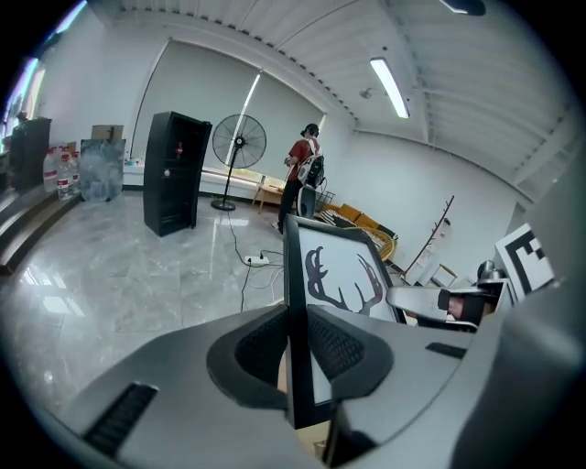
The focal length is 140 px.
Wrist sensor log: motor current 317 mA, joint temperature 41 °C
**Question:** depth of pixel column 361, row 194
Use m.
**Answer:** 3.00

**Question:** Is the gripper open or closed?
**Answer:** The gripper is closed on the edge of a framed picture.

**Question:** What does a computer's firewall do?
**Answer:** It monitors network traffic and blocks connections that break its security rules.

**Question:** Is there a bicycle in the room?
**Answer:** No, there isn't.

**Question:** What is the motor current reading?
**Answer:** 317 mA

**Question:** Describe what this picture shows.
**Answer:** A wide-angle view of a bright room with a shiny tiled floor, where a gripper holds a framed antler picture and someone stands near a tall black fan in the background.

